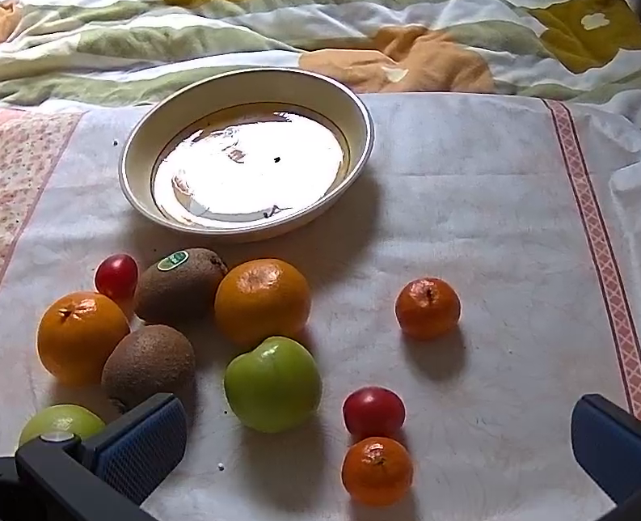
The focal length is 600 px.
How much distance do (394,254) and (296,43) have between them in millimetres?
635

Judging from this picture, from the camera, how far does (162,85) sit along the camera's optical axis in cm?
90.0

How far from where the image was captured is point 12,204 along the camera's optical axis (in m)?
0.490

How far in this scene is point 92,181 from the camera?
0.498 m

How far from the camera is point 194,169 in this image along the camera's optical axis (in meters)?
0.483

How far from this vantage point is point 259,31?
3.215ft

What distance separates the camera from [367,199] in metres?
0.453

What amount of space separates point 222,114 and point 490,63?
488mm

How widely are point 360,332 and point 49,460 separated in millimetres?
304

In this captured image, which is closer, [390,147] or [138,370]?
[138,370]

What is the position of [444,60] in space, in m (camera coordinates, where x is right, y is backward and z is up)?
(0.180, -0.841, 0.296)

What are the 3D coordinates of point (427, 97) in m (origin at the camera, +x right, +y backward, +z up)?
(0.096, -0.531, 0.149)

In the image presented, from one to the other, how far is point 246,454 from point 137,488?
9.25 inches

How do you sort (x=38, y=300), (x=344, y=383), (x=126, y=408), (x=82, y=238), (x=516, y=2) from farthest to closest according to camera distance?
(x=516, y=2) → (x=82, y=238) → (x=38, y=300) → (x=344, y=383) → (x=126, y=408)

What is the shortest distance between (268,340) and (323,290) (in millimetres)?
77

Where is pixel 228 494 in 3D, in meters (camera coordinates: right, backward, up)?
(-0.053, -0.317, -0.130)

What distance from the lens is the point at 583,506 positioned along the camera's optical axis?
288 mm

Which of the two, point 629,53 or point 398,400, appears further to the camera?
point 629,53

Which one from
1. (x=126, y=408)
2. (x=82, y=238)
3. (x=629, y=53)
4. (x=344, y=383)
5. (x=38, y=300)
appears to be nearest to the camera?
(x=126, y=408)

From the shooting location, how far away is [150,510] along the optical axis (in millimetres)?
311

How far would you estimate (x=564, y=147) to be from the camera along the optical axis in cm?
46.9

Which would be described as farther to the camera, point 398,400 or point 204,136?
point 204,136

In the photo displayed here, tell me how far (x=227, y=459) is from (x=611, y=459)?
26.1cm
